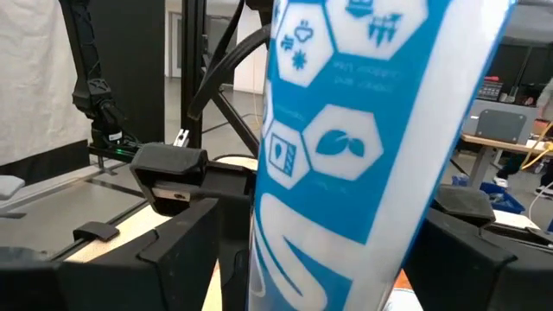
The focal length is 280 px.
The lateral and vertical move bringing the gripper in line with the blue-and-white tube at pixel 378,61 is 8 mm right and 54 mm up.
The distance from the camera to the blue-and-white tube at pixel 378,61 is 50 mm.
